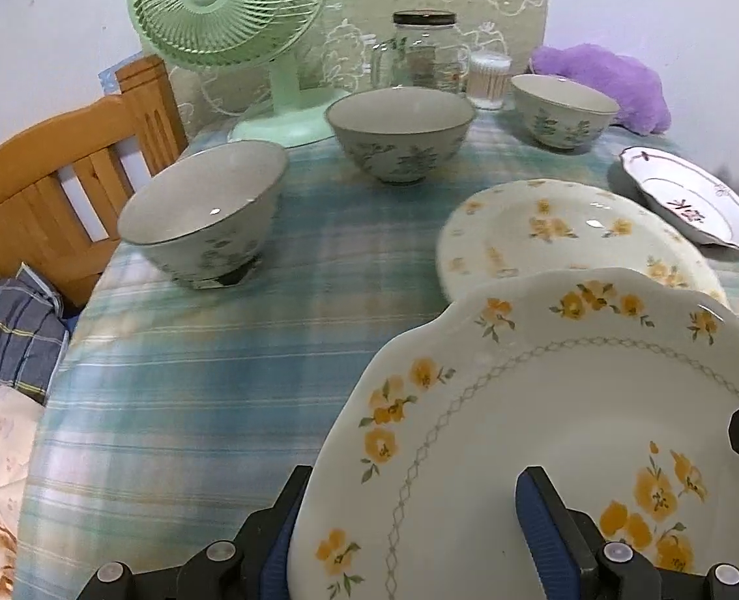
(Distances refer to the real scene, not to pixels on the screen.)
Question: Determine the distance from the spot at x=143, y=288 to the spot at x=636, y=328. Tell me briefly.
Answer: Straight line: 33.1 cm.

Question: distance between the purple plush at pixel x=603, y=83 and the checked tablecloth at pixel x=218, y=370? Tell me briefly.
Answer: It comes to 56.4 cm.

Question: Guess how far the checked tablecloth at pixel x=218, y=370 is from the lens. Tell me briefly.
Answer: I'd estimate 22.9 cm.

